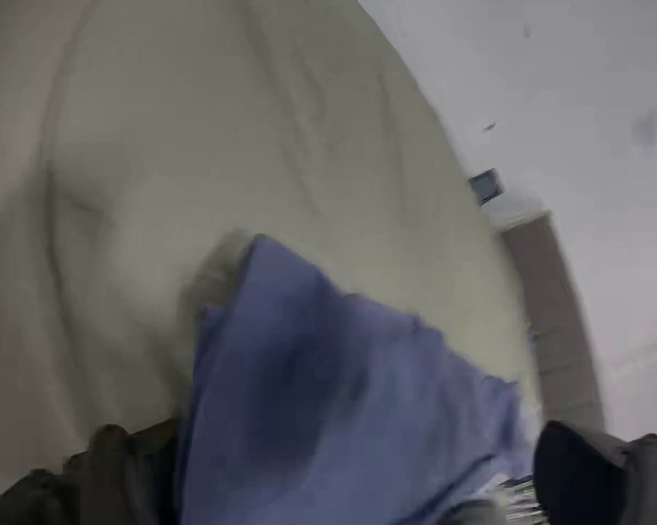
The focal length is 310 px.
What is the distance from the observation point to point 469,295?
0.51 metres

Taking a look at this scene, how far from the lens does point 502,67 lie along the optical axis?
2.853 ft

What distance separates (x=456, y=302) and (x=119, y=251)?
417 millimetres

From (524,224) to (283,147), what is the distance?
1610mm

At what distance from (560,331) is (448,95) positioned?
1.07m

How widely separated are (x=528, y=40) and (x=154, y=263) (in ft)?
4.20

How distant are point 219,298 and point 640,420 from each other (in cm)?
631.0

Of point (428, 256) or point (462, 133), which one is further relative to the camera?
point (462, 133)

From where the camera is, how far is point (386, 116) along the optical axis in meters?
0.41

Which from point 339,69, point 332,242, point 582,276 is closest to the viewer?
point 332,242

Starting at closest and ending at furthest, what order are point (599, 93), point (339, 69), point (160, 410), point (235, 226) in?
1. point (160, 410)
2. point (235, 226)
3. point (339, 69)
4. point (599, 93)

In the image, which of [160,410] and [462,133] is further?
[462,133]

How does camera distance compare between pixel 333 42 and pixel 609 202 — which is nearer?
pixel 333 42

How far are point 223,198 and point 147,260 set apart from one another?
0.05 metres

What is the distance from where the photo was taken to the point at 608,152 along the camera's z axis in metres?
1.00

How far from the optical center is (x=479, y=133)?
3.656 ft

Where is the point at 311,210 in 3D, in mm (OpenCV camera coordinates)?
(-11, -32, 189)

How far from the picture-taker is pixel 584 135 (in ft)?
3.20

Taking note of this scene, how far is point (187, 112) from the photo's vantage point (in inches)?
5.05

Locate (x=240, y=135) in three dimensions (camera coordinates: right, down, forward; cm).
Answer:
(-4.9, -6.8, 15.5)

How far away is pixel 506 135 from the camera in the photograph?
3.585ft

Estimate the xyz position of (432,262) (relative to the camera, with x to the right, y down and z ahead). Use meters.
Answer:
(0.130, -0.001, 0.370)

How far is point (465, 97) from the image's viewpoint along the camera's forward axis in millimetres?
1002
